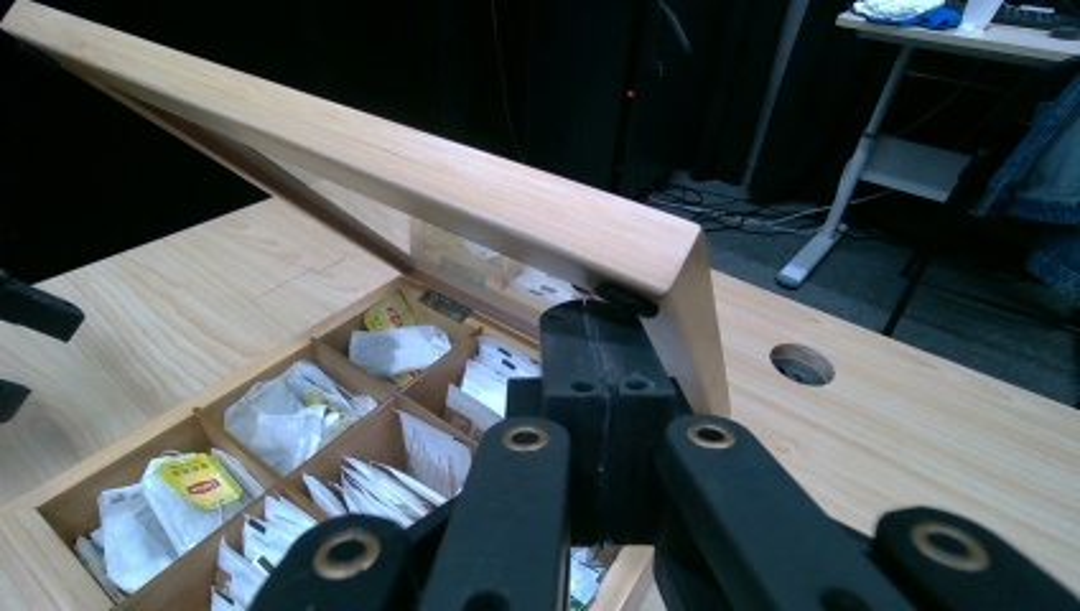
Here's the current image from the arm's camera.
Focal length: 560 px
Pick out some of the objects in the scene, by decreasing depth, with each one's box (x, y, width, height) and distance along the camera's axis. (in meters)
1. white standing desk: [777, 13, 303, 275], 1.750 m
2. blue cloth: [973, 74, 107, 224], 1.148 m
3. white tea bag: [349, 326, 102, 51], 0.332 m
4. white tea bag: [476, 336, 67, 41], 0.328 m
5. white tea bag: [461, 359, 46, 61], 0.320 m
6. white tea bag: [446, 384, 56, 56], 0.290 m
7. white tea bag: [397, 412, 74, 84], 0.282 m
8. white tea bag: [211, 448, 54, 51], 0.264 m
9. yellow tea bag packet: [158, 453, 84, 56], 0.255 m
10. white tea bag: [140, 453, 112, 102], 0.245 m
11. white tea bag: [303, 474, 46, 43], 0.241 m
12. white tea bag: [97, 484, 81, 109], 0.232 m
13. white tea bag: [265, 494, 53, 46], 0.229 m
14. white tea bag: [242, 517, 56, 53], 0.223 m
15. white tea bag: [217, 537, 50, 71], 0.214 m

